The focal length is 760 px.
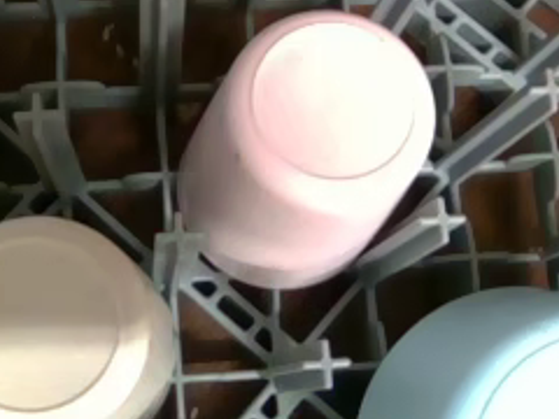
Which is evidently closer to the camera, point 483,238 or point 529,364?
point 529,364

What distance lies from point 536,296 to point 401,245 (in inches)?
1.75

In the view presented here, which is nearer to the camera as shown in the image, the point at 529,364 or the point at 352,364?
the point at 529,364

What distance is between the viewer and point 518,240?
0.322m

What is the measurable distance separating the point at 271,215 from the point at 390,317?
0.102 m

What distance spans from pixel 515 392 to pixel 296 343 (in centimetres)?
10.3

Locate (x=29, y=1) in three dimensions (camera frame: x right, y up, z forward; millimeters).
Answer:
(-104, 86, 309)

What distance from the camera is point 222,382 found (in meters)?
0.285

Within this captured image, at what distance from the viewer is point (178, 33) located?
0.254m

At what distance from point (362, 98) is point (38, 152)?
101 mm

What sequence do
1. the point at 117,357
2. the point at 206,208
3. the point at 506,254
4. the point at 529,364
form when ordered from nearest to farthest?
the point at 117,357
the point at 529,364
the point at 206,208
the point at 506,254

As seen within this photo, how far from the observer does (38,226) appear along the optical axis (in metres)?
0.189

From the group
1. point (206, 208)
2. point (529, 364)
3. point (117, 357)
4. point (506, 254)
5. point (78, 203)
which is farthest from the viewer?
point (506, 254)

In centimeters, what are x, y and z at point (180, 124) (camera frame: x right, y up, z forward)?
(-4.0, 3.4, 30.5)

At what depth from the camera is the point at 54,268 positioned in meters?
0.185

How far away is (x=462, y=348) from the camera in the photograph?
220 millimetres

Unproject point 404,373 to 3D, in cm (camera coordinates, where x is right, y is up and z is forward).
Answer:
(3.8, -5.1, 23.6)

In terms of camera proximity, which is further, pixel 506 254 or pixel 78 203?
pixel 506 254

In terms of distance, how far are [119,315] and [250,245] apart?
7.0cm

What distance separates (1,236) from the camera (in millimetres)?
187

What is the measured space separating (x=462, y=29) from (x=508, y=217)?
0.080m

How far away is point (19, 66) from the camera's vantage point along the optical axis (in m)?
0.303

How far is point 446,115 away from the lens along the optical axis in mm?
318
